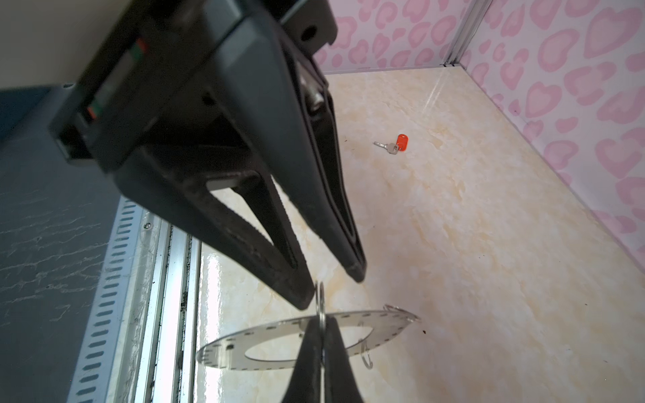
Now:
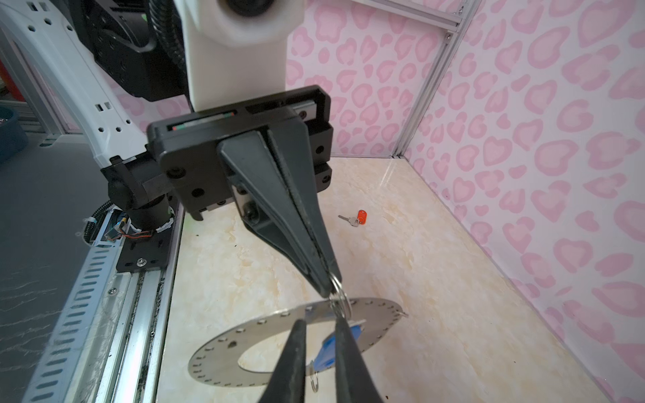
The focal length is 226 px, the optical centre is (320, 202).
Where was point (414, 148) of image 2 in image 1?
[475, 49]
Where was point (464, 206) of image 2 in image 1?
[540, 121]
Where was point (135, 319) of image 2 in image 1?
[171, 251]
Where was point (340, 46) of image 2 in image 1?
out of view
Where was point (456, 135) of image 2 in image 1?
[544, 18]
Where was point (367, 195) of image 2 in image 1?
[409, 116]
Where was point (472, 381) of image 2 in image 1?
[527, 321]
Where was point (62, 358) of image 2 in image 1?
[115, 283]
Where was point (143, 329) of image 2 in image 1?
[180, 261]
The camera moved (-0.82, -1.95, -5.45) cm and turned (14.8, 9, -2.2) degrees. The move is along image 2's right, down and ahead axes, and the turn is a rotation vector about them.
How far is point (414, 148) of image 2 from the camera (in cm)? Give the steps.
In image 1: (475, 49)
Lens distortion: small, but non-square pixels can throw off triangulation
Depth ≈ 85.1 cm
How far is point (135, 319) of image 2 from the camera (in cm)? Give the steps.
In image 1: (171, 251)
Lens distortion: small, but non-square pixels can throw off triangulation
Depth ≈ 33.1 cm
